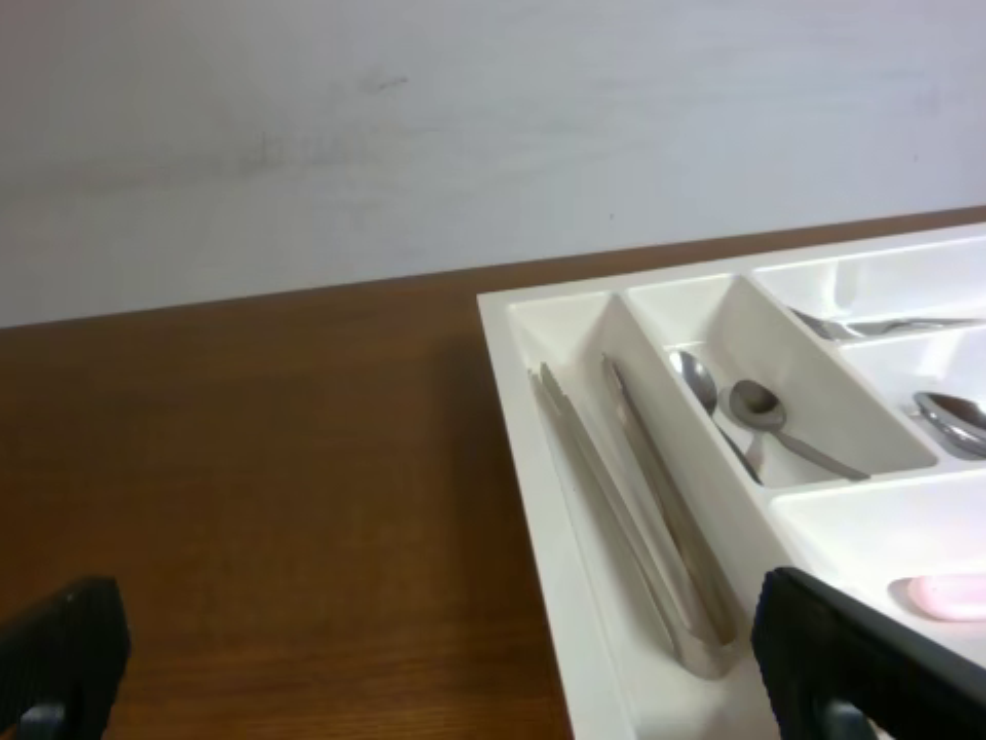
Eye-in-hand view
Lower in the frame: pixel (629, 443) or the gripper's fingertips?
The gripper's fingertips are lower in the frame.

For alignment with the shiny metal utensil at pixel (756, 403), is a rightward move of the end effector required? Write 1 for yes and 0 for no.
1

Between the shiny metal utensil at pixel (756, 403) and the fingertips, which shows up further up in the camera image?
The shiny metal utensil at pixel (756, 403) is further up in the camera image.

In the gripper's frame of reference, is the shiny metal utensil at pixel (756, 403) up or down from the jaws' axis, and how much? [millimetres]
It's 112 millimetres down in the gripper's frame.

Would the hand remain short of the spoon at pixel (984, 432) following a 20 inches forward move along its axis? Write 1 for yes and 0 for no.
0

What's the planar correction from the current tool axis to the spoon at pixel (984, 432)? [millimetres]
The gripper should go 259 millimetres right and 93 millimetres down.

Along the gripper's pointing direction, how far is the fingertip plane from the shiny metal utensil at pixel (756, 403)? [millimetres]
About 265 millimetres along the axis.

